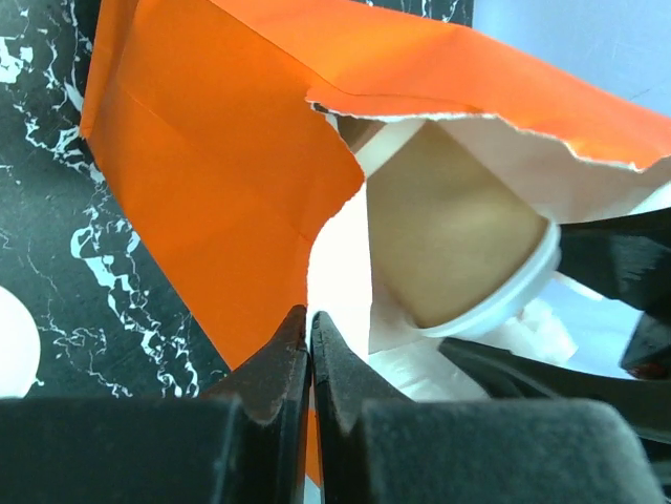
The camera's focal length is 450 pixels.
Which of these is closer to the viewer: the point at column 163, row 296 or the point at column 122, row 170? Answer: the point at column 122, row 170
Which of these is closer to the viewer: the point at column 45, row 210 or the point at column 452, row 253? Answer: the point at column 452, row 253
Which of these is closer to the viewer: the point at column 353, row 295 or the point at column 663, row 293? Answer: the point at column 353, row 295
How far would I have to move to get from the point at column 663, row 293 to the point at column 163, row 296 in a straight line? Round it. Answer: ~0.33m
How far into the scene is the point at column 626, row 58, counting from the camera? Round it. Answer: ~0.54m
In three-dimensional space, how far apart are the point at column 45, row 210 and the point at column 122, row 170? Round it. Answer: ~0.08m
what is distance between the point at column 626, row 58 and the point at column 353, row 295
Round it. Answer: ~0.56m
